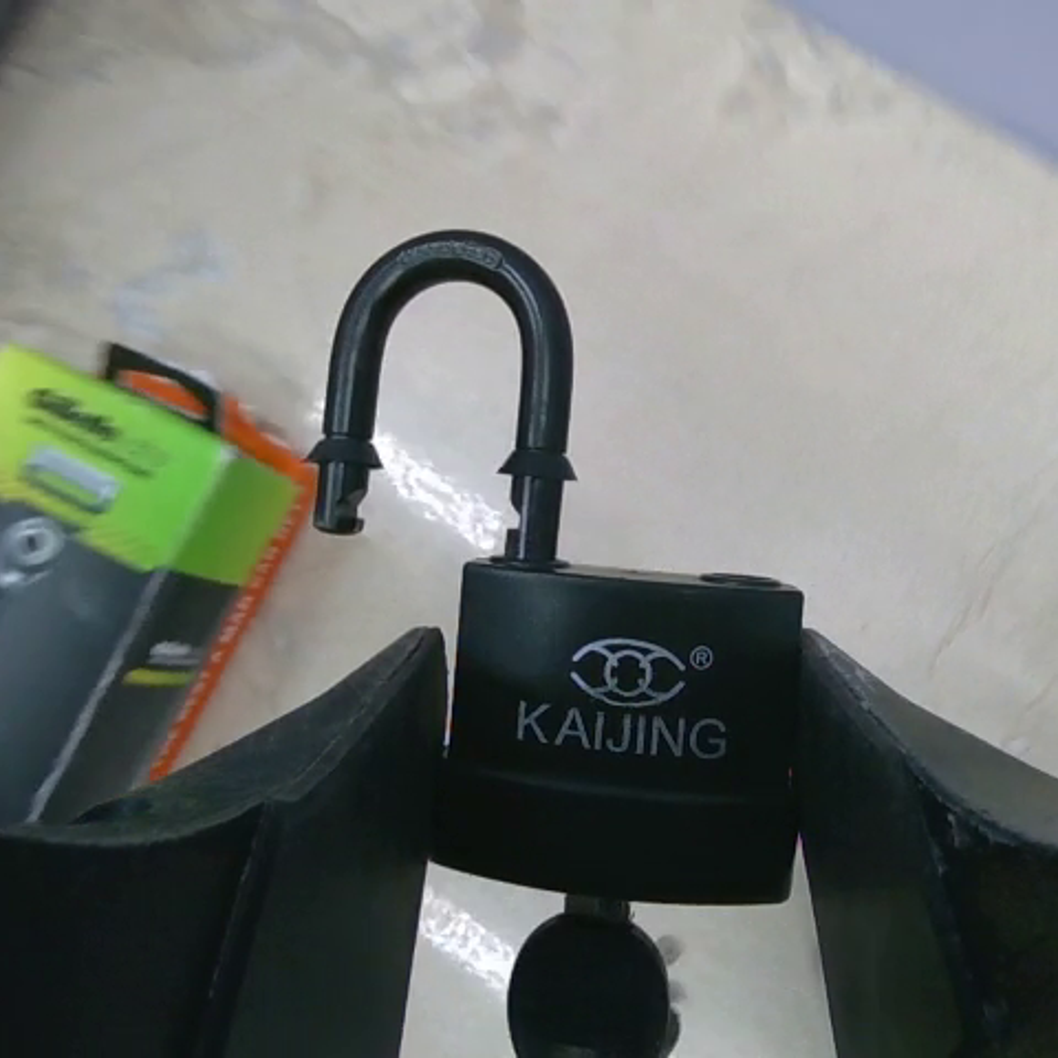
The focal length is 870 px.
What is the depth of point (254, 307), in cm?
37.8
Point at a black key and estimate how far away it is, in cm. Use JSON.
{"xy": [591, 992], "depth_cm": 12.4}
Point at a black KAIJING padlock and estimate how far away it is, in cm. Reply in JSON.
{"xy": [627, 728], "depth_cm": 12.5}
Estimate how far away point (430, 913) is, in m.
0.336
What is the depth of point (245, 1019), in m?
0.069
